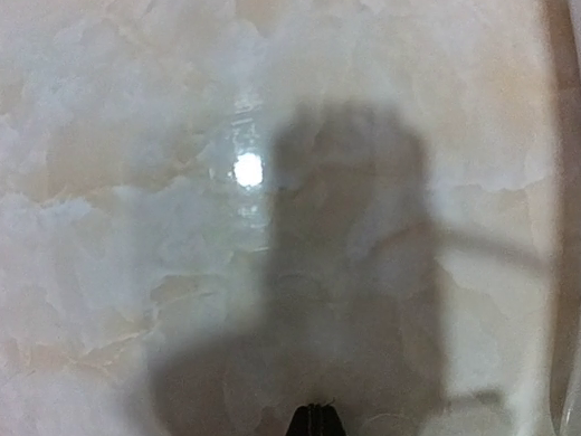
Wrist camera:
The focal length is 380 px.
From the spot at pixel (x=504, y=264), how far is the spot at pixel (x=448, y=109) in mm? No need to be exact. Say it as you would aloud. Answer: Forty-three millimetres
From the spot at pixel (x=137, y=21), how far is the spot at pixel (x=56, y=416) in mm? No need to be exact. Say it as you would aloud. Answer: One hundred twenty-one millimetres
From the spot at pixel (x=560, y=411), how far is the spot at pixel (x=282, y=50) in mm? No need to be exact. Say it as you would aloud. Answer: One hundred forty millimetres
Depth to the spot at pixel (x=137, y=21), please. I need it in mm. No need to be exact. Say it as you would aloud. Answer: Eighty-six millimetres
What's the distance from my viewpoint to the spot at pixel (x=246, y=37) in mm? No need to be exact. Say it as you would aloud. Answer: Eighty-seven millimetres
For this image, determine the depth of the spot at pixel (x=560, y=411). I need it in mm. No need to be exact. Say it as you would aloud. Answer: Ninety-four millimetres
